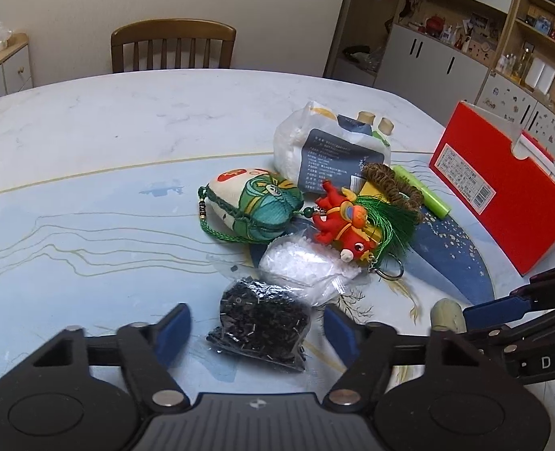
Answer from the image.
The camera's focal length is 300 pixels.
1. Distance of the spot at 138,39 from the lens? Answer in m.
0.806
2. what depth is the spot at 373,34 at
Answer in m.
2.548
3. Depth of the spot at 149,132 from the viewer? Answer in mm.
298
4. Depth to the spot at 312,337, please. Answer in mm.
170
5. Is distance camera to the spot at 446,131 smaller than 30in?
Yes
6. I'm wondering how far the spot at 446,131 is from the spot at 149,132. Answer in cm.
37.3
